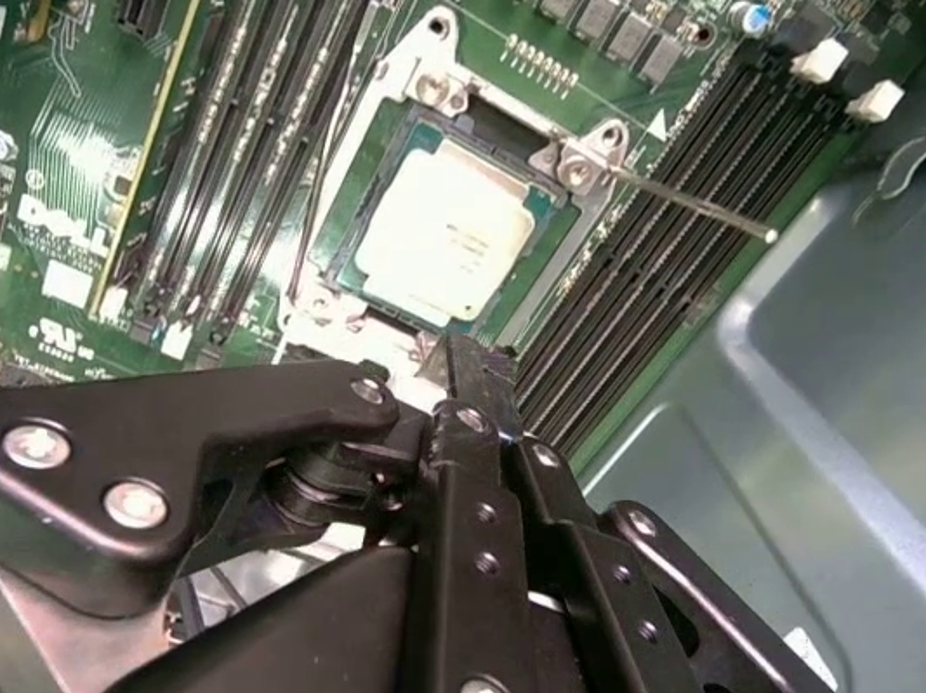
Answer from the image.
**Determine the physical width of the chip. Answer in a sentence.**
Edge to edge, the chip spans 43 mm.

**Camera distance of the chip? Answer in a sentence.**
The camera sees the chip at a depth of 196 mm.

